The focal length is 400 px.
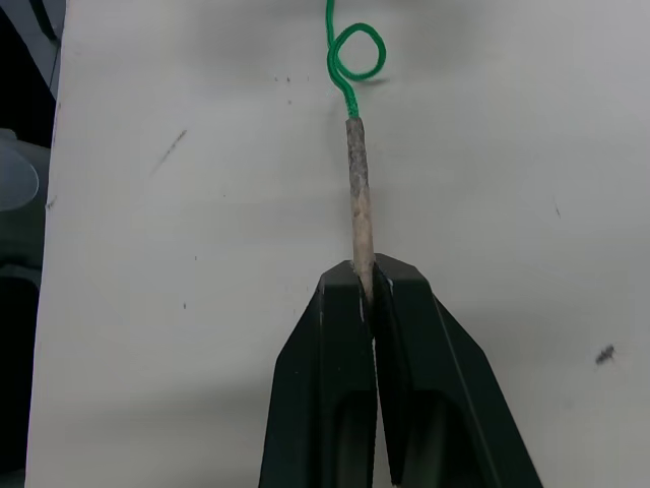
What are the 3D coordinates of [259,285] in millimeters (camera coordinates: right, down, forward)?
(-19, 13, 120)

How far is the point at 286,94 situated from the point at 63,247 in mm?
90

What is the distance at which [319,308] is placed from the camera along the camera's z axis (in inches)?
2.85

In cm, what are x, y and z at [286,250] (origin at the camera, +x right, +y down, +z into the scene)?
(-1.1, 0.3, 12.3)

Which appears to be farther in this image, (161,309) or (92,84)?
(92,84)

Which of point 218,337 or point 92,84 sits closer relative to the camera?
point 218,337

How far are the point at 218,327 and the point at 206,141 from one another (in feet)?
0.212

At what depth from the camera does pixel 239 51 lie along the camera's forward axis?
151mm

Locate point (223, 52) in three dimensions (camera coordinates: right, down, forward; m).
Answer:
(-0.038, -0.072, 0.151)

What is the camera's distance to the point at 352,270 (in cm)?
8.6

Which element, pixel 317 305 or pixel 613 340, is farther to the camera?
pixel 613 340

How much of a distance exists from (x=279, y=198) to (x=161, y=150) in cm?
4.6

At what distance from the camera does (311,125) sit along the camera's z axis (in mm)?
138

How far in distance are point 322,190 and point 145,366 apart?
0.074 meters

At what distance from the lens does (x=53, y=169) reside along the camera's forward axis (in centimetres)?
13.6

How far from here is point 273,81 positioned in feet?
0.475

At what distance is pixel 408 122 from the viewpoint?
0.453 ft

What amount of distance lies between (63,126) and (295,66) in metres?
0.087

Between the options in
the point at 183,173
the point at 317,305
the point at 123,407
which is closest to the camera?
the point at 317,305

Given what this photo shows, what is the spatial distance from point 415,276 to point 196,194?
0.084m

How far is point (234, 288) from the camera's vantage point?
120mm

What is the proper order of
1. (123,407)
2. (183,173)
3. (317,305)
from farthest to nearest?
(183,173), (123,407), (317,305)

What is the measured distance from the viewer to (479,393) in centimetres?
6.0
